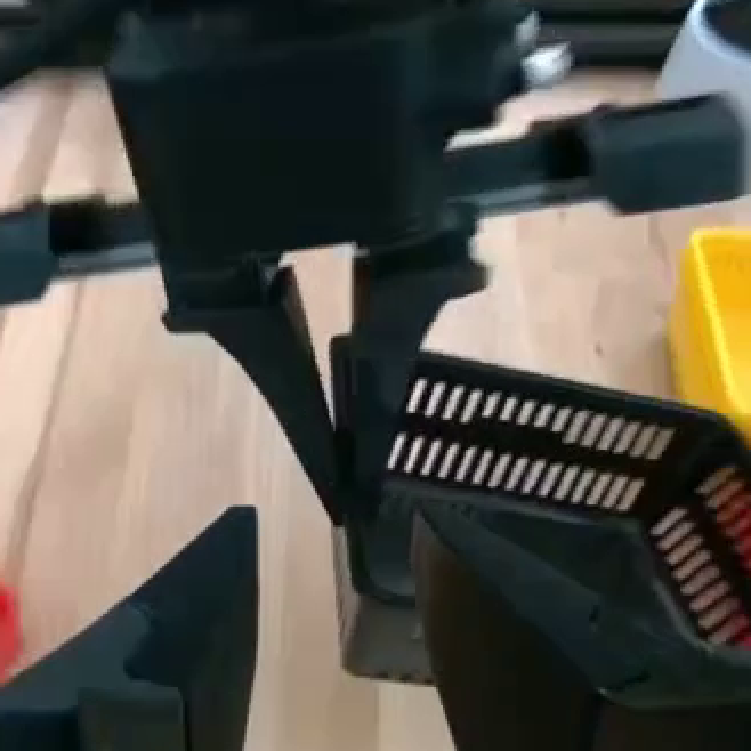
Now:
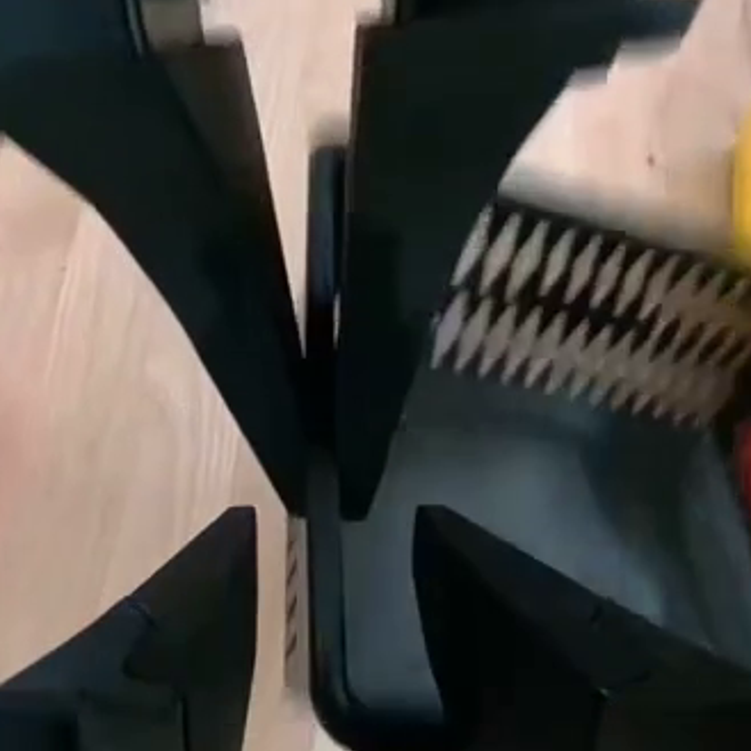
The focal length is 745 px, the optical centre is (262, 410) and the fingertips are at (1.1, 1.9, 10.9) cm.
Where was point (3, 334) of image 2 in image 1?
[70, 553]
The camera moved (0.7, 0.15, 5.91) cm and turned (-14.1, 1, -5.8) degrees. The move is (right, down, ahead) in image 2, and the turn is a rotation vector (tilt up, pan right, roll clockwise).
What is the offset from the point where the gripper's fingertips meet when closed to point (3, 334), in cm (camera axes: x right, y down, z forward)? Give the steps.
Match in image 1: (70, 553)
Lens distortion: small
With the camera's turn undone = (70, 553) rotated by (14.1, -1, 5.8) degrees = (55, 348)
Parallax in x = 55 - 3 = 52 px
Pixels from centre = 55 - 262 = -207 px
Depth = (focal length * move right - pixels from centre * move ahead) / parallax = (745 * 0.7 - (-207) * 5.91) / 52 = (521.5 - (-1223.37)) / 52 = 1744.87 / 52 = 33.6 cm
Right of the camera = (x - centre x) * depth / focal length = (3 - 262) * 33.6 / 745 = -11.7 cm
Down from the camera = (y - centre y) * depth / focal length = (334 - 410) * 33.6 / 745 = -3.4 cm
Offset = (right, down, depth) - fingertips = (-11.7, -3.4, 33.6) - (1.1, 1.9, 10.9) = (-12.8, -5.3, 22.7) cm
Between the fingers? no
